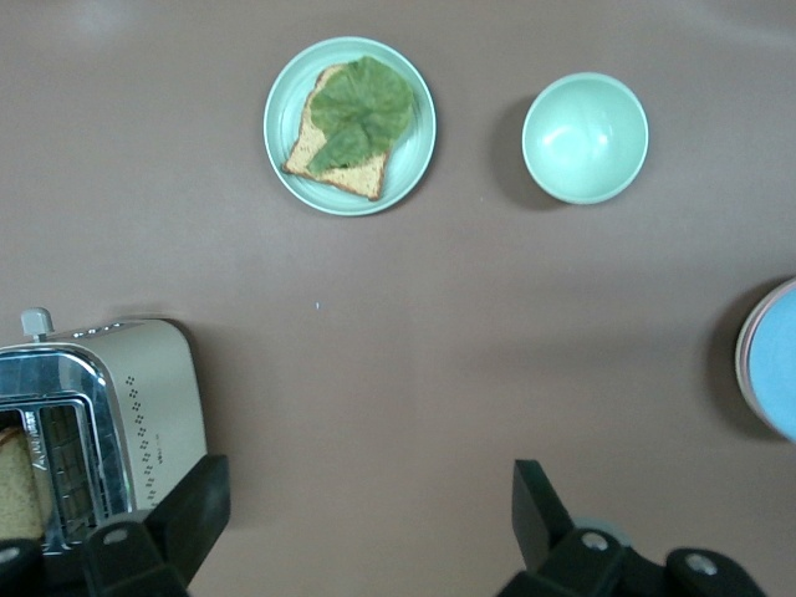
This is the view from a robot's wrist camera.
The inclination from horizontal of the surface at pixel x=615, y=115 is 40 deg.
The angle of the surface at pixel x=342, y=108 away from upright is 83 deg.
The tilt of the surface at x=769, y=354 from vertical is 82 deg.
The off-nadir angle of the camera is 6 deg.
